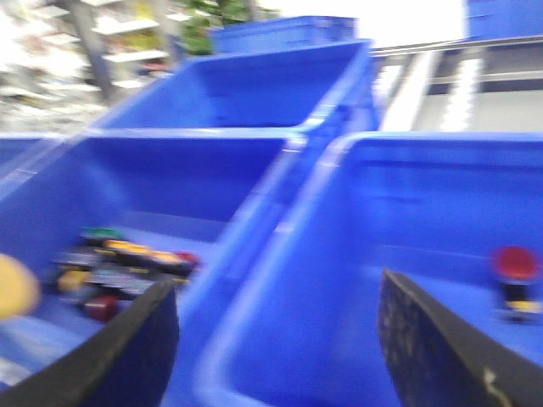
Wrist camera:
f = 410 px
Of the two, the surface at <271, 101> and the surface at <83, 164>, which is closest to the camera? The surface at <83, 164> is closer to the camera.
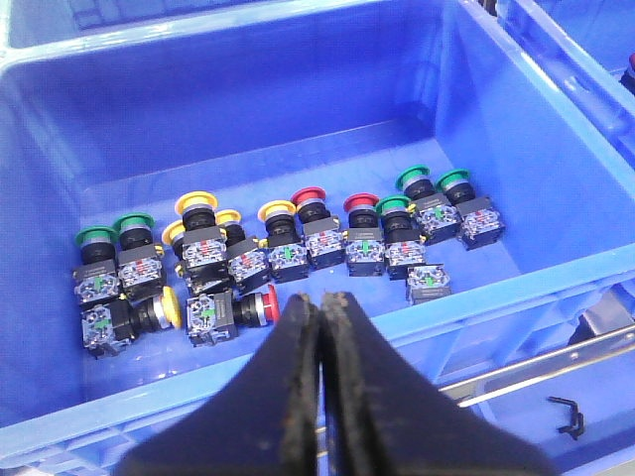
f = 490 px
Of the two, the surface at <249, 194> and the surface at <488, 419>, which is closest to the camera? The surface at <488, 419> is closer to the camera.
